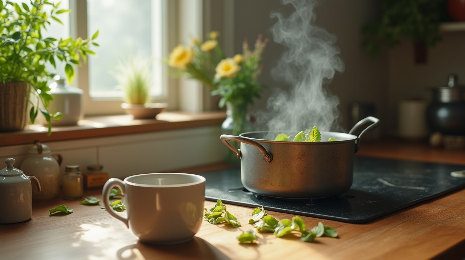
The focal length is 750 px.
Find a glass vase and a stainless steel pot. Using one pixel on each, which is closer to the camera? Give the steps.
Glass vase: at (236, 127), depth: about 177.6 cm
Stainless steel pot: at (299, 163), depth: about 126.6 cm
Depths: 126.6 < 177.6
Closer to the camera: stainless steel pot
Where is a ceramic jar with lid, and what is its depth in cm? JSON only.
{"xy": [43, 170], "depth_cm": 137.3}
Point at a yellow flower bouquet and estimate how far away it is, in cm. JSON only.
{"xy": [223, 73], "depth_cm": 174.7}
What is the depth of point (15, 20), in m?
1.380
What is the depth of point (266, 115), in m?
2.112
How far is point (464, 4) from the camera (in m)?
2.312
